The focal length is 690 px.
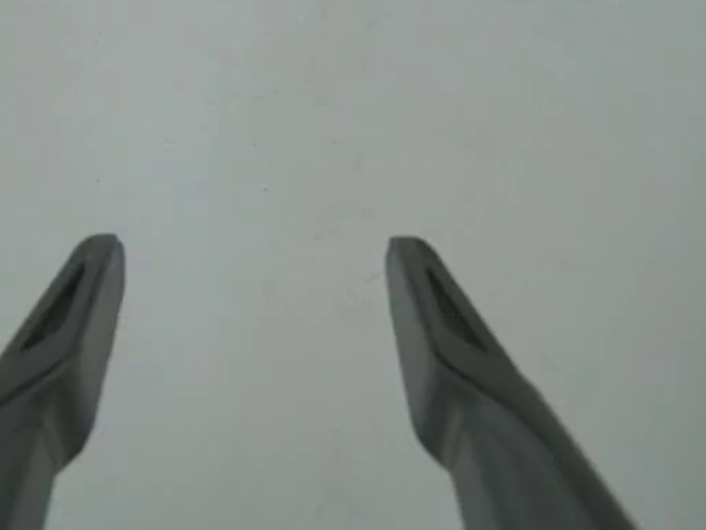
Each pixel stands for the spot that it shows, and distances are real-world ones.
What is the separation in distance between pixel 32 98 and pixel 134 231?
4.07 inches

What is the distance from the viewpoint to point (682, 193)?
482 mm

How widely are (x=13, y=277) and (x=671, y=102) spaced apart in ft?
1.438

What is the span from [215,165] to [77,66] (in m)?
0.104

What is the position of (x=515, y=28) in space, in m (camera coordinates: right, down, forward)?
(0.100, -0.147, 0.430)

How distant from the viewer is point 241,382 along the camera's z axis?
18.49 inches

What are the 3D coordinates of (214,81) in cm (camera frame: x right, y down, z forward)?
(-8.5, -11.1, 40.6)

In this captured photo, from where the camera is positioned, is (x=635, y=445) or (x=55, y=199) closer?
(x=55, y=199)

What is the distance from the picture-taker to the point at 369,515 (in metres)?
0.520

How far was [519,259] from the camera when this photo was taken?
475 mm

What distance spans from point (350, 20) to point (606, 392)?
310 mm

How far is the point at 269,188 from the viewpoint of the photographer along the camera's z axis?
0.432 m

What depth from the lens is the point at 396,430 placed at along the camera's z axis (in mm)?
499

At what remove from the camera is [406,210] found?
0.452m

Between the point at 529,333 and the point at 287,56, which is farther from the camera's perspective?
the point at 529,333

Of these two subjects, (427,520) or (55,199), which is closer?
(55,199)

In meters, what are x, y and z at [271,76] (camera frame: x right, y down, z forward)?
(-0.050, -0.116, 0.412)

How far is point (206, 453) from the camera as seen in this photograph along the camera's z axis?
1.587ft

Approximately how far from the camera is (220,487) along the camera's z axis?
0.494 metres

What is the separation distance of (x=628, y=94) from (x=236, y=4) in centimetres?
25.6

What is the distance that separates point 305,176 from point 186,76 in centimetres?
9.7
